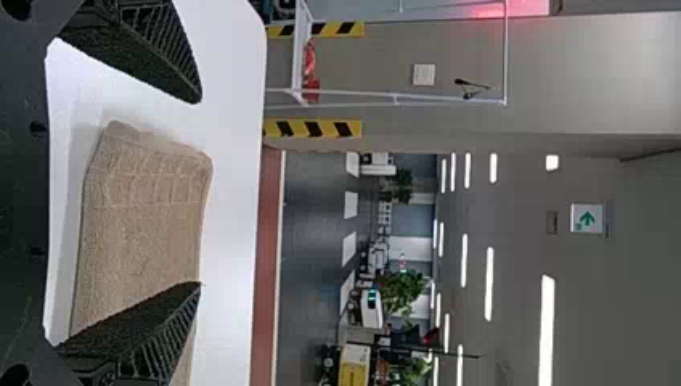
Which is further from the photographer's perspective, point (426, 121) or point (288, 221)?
point (288, 221)

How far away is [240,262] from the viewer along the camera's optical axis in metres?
0.543

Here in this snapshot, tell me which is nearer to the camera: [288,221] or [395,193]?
[288,221]

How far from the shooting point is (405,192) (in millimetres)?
12654

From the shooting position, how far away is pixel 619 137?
1.938 metres

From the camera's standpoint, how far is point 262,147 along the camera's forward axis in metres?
2.749

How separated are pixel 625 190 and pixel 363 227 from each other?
7511 millimetres

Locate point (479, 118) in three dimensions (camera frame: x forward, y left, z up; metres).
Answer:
(2.003, -0.801, 0.423)

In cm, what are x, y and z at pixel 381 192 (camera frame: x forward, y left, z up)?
(1279.2, -149.5, -2.2)

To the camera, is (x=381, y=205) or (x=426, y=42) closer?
(x=426, y=42)

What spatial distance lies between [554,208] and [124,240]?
418.9cm

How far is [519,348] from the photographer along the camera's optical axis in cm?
452.3

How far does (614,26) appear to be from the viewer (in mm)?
1895

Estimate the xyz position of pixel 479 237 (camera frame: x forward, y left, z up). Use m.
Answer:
(7.039, -2.814, -0.925)

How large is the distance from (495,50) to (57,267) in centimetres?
224.2

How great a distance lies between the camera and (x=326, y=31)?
2182 mm

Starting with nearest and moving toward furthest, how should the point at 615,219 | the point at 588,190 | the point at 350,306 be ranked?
1. the point at 615,219
2. the point at 588,190
3. the point at 350,306

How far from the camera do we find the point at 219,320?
489mm

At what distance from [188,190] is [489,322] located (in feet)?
21.921

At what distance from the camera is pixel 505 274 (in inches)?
209.48

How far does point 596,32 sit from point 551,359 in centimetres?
317.8

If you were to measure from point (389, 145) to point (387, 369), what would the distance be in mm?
11063

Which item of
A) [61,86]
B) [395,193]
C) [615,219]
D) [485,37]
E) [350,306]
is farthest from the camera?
[395,193]
